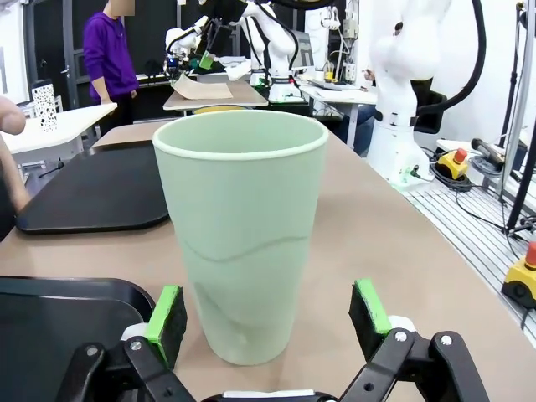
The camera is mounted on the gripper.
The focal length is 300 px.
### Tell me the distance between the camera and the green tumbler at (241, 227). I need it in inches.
4.9 inches

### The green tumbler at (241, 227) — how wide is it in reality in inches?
2.8 inches

